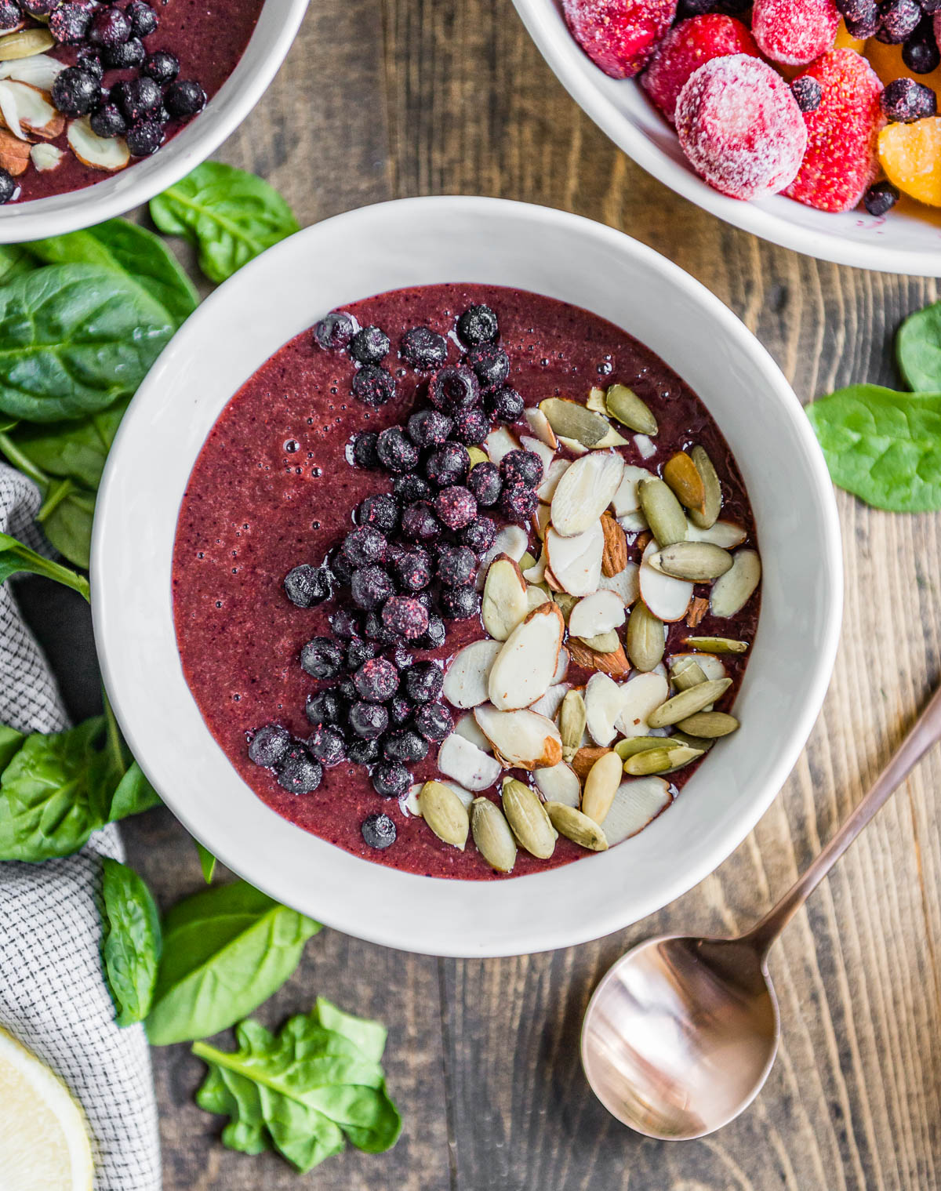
Looking at the pile of frozen blueberry at pixel (401, 559) and the dark leafy green at pixel (303, 1087), the camera sits closer to the pile of frozen blueberry.
End to end, the pile of frozen blueberry at pixel (401, 559) spans about 113 mm.
The estimated width of the dark leafy green at pixel (303, 1087) is 41 mm.
At full length, the frozen strawberry at pixel (840, 133) measures close to 33 mm.
The frozen strawberry at pixel (840, 133) appears at a camera distance of 294 mm.
The white ceramic bowl at pixel (557, 275) has a width of 156 mm.
The camera sees the white ceramic bowl at pixel (557, 275) at a depth of 298 mm.
